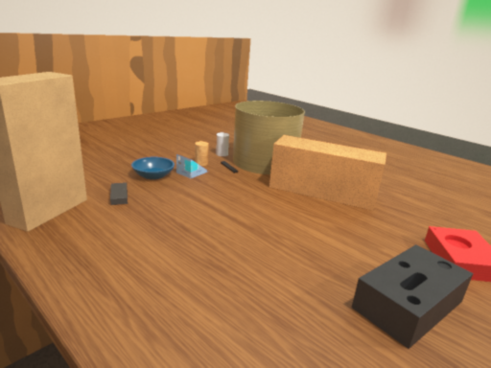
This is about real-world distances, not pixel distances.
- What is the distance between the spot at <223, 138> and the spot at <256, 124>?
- 14.7 cm
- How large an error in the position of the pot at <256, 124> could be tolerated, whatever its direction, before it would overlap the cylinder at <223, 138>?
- 2.0 cm
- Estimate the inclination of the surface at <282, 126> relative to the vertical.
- 0°
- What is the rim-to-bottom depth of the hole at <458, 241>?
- 1.0 cm
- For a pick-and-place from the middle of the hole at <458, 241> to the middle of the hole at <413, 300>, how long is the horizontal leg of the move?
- 23.1 cm
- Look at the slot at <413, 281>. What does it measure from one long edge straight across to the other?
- 1.7 cm
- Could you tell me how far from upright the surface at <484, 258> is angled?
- 90°
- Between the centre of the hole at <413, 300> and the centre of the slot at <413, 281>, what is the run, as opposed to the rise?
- 4.0 cm
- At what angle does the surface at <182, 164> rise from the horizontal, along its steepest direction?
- 90°
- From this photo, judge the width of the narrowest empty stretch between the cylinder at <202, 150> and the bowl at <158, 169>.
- 7.2 cm
